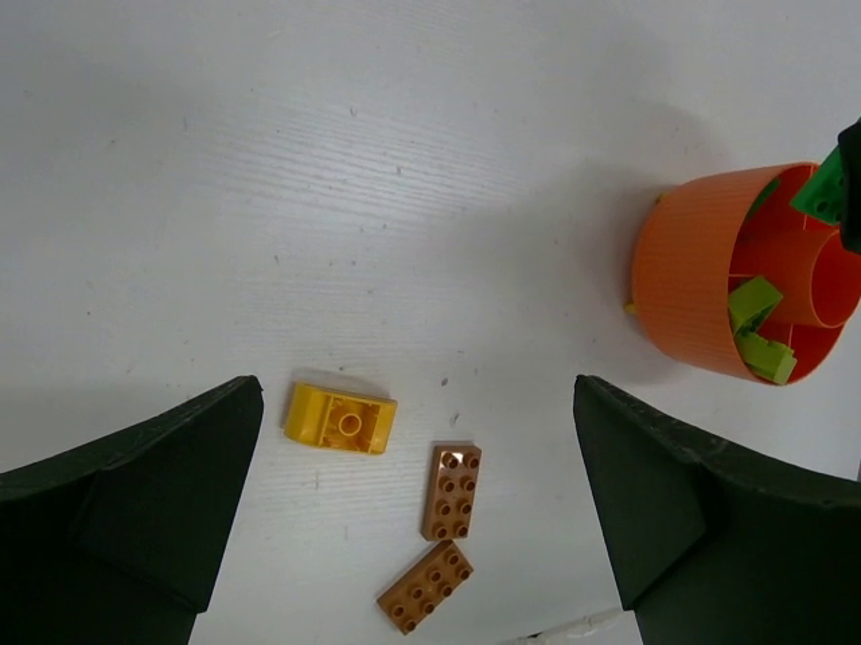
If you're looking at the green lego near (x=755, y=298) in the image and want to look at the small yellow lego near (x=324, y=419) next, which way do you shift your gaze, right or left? left
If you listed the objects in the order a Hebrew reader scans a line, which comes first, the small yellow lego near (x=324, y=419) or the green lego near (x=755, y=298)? the green lego
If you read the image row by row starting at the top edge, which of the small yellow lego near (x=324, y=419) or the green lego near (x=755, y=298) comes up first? the green lego
